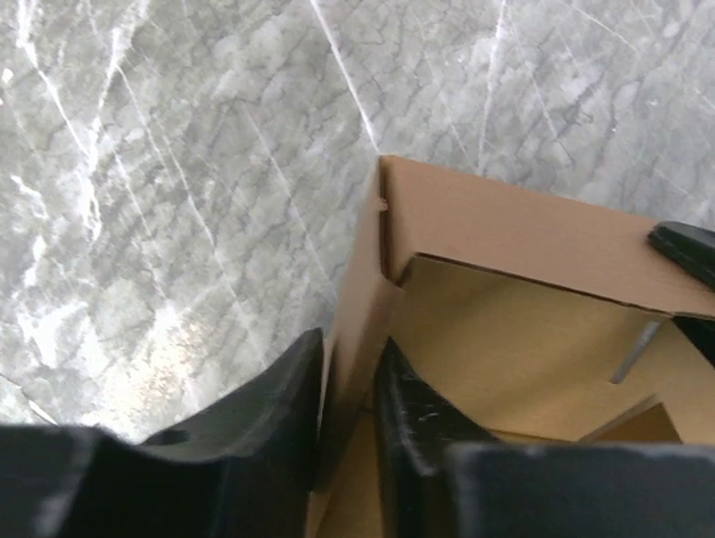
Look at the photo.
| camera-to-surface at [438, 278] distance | 171 millimeters |
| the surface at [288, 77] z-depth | 207 millimeters |
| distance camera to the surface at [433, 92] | 215 millimeters |
